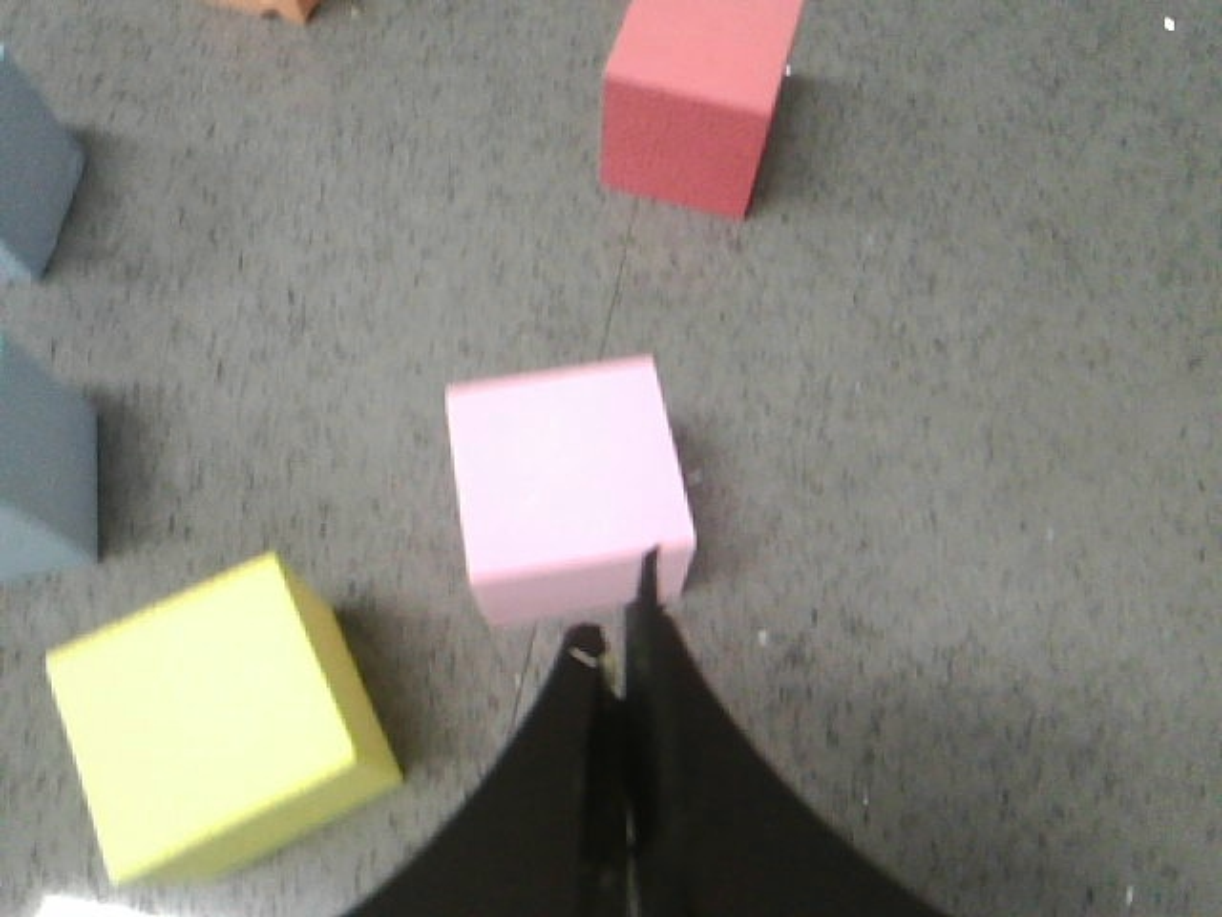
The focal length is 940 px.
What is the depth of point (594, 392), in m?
0.273
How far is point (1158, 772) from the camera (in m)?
0.291
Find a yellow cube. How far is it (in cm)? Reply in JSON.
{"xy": [222, 726], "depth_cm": 23.1}
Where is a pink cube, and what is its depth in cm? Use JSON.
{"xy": [566, 463], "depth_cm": 26.3}
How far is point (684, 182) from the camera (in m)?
0.363
